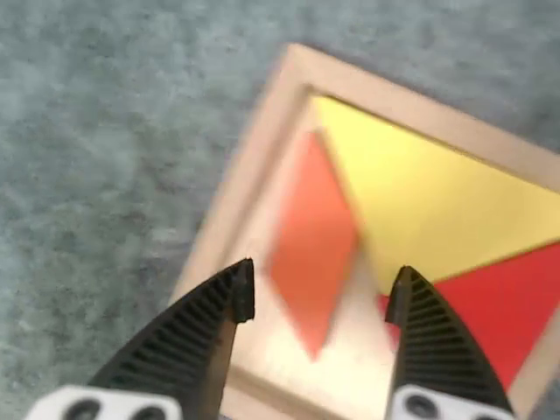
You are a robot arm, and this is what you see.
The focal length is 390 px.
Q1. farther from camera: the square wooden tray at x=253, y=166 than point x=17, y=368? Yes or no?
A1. no

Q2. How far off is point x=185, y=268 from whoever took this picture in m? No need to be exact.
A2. 0.14

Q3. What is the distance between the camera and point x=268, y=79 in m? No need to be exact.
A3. 0.13

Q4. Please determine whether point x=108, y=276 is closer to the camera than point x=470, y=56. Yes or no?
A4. no

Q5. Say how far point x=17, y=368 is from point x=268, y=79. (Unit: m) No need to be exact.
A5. 0.15

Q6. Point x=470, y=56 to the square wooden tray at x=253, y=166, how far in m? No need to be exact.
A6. 0.08

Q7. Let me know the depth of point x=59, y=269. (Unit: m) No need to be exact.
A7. 0.15

